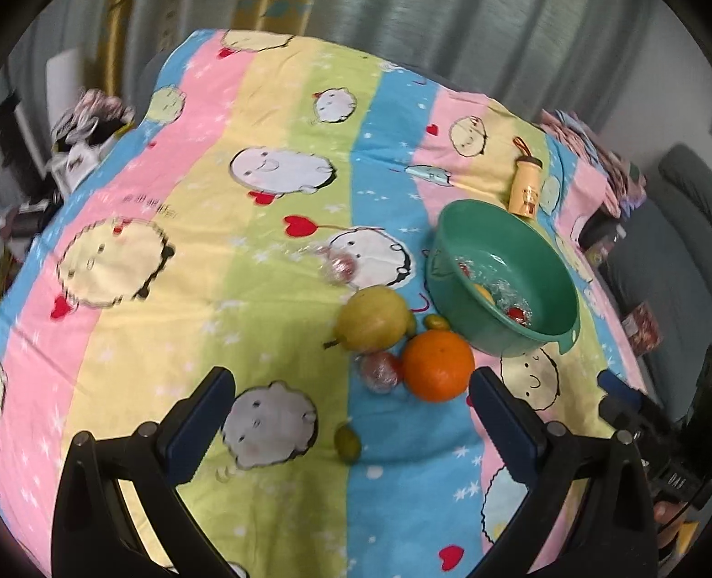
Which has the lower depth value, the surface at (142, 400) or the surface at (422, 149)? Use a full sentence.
When the surface at (142, 400) and the surface at (422, 149) are compared by distance to the camera, the closer is the surface at (142, 400).
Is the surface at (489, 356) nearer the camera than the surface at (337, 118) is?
yes
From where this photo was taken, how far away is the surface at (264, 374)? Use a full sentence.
The camera depth at the surface at (264, 374) is 20.7 cm.
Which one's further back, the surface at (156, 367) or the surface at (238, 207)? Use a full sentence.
Comparing how far the surface at (156, 367) and the surface at (238, 207) are from the camera, the farther is the surface at (238, 207).
